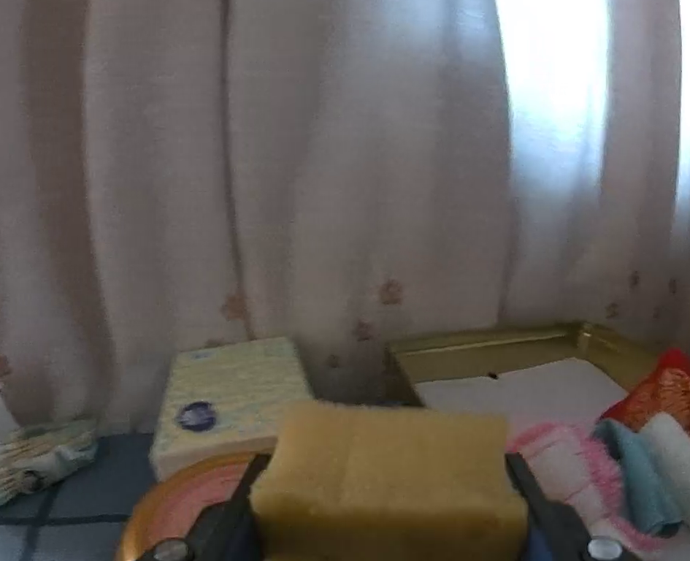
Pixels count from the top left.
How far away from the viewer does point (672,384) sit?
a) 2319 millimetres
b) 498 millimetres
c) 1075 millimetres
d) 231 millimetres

d

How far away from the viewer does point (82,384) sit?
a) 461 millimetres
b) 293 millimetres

b

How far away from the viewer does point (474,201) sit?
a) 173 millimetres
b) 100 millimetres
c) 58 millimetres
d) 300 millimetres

d

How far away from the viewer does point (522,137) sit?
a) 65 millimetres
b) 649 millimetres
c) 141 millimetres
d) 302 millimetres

d

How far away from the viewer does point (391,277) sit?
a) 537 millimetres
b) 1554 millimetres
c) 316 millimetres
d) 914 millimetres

c

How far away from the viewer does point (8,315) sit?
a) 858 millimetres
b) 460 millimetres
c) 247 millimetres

c

